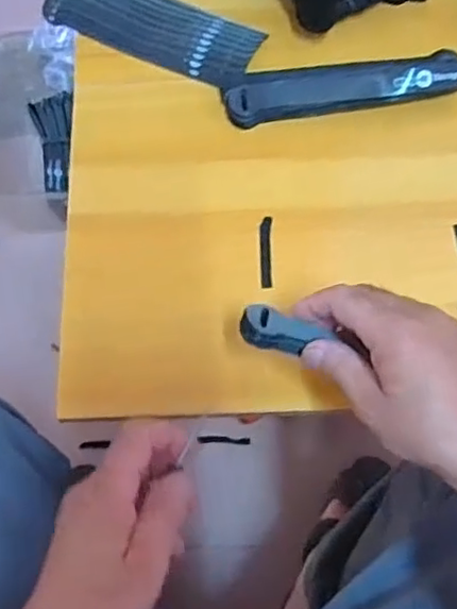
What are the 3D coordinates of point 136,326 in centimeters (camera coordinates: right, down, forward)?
(-6.9, 1.7, 48.9)

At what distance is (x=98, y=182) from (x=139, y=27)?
16.7 centimetres

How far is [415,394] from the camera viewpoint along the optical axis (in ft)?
1.17

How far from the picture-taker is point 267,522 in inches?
34.06

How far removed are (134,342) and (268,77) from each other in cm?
25.3

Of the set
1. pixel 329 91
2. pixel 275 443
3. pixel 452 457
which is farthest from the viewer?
pixel 275 443

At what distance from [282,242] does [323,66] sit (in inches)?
6.29

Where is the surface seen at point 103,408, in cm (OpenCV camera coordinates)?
(-9.0, 7.5, 46.3)

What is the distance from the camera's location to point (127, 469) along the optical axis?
0.36 metres

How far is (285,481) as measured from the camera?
35.15 inches

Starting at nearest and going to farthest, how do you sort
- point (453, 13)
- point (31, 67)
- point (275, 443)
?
point (453, 13)
point (275, 443)
point (31, 67)

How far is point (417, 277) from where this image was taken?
0.52 m

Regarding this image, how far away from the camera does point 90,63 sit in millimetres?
569

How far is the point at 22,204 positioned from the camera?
1098 millimetres

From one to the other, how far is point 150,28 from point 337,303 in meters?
0.34

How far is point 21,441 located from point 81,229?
0.581 feet

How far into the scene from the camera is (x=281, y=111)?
547 millimetres

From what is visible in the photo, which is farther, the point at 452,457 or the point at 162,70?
the point at 162,70

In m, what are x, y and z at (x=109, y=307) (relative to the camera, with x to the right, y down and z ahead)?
(-0.090, 0.002, 0.490)

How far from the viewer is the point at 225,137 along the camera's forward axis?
54.8 centimetres

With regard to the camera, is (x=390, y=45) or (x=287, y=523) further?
(x=287, y=523)

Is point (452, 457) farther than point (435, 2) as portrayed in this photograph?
No

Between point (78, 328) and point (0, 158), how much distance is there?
0.70m
